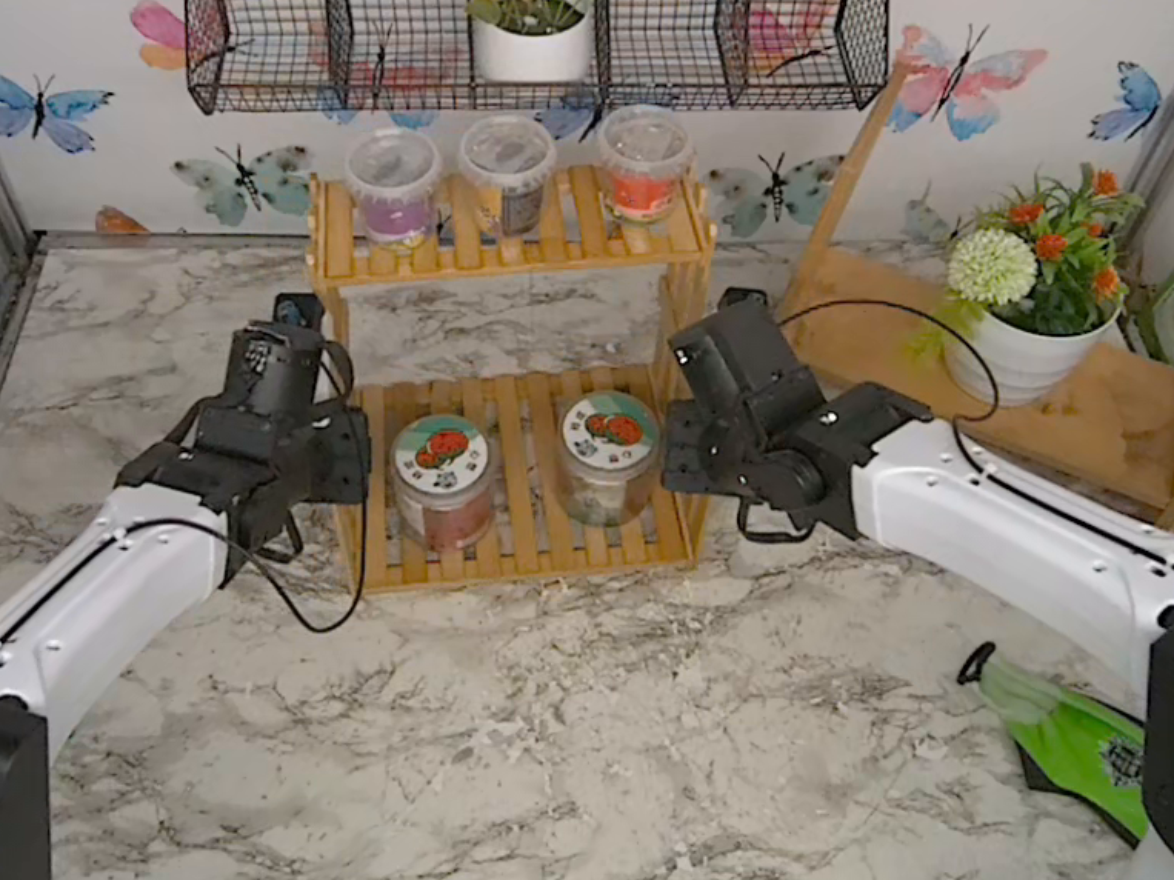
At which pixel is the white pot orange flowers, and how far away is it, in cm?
(1034, 296), 91.4 cm
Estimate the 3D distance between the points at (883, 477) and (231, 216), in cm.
83.7
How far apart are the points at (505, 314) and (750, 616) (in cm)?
39.2
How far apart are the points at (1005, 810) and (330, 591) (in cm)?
55.0
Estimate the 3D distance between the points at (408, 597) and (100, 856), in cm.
29.2
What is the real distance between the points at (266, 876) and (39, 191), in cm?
74.4
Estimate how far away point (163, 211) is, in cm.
124.7
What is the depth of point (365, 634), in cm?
95.6
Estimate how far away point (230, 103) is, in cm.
97.1
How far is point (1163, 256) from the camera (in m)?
1.209
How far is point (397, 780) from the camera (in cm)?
87.8
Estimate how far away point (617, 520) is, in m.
0.989
